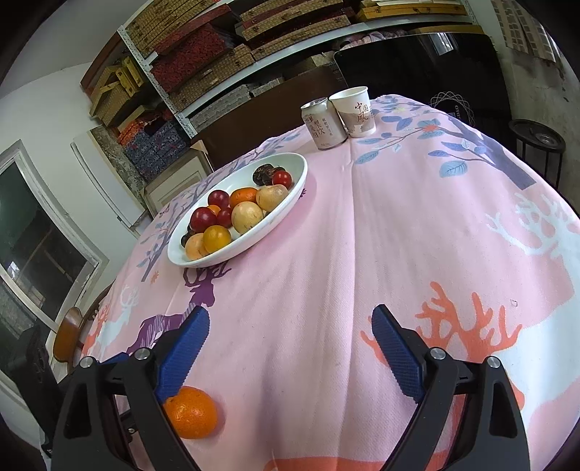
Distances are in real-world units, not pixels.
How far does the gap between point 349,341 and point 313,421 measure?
60 millimetres

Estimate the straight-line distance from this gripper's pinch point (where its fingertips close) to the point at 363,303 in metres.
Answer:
0.057

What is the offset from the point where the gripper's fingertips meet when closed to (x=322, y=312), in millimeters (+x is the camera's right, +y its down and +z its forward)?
(22, 14, 38)

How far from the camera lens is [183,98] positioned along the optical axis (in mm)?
963

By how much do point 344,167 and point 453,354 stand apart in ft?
0.902

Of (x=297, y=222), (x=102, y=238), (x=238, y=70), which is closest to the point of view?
(x=297, y=222)

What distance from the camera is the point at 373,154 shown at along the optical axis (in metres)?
0.286

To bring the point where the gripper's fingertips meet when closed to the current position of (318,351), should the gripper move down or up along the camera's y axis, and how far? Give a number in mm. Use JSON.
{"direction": "down", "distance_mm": 37}

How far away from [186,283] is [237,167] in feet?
1.194

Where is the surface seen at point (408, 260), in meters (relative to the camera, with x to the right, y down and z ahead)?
(0.090, 0.010, 0.155)

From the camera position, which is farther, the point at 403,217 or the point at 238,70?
the point at 238,70

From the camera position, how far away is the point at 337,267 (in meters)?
0.190

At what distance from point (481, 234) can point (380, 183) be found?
5.24 inches

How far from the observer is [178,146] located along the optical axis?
1250mm

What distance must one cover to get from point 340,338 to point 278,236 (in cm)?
15.3

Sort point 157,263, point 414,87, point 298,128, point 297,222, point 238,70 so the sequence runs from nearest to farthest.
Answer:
point 297,222 → point 157,263 → point 298,128 → point 414,87 → point 238,70

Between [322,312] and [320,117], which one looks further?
[320,117]

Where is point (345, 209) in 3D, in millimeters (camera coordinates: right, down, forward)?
(59, -41, 238)

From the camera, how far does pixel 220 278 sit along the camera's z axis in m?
0.262

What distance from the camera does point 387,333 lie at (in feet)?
0.300

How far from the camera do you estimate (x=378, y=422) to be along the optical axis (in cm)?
9.1

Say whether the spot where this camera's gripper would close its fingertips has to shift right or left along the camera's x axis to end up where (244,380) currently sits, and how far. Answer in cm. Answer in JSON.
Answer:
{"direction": "left", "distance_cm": 3.9}

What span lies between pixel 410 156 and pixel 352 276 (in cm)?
17.9

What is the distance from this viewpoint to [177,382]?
0.070 m

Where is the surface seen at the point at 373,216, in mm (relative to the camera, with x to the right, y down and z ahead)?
(80, -30, 207)

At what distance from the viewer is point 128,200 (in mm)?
1298

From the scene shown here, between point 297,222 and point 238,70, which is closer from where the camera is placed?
point 297,222
